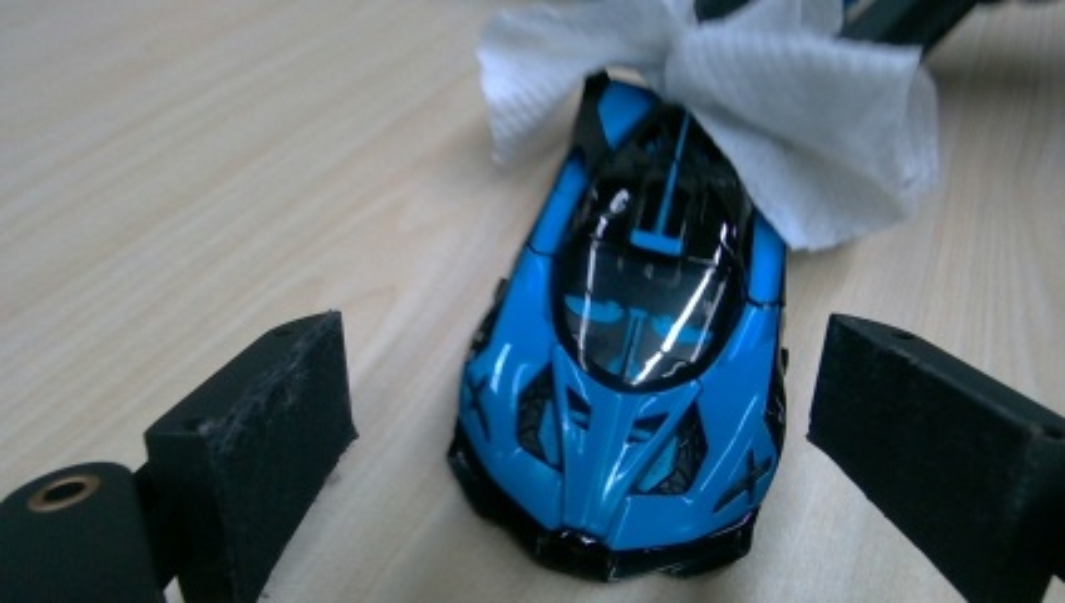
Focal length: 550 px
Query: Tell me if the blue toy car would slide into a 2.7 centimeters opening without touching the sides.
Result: no
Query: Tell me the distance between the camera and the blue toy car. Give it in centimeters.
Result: 10.9
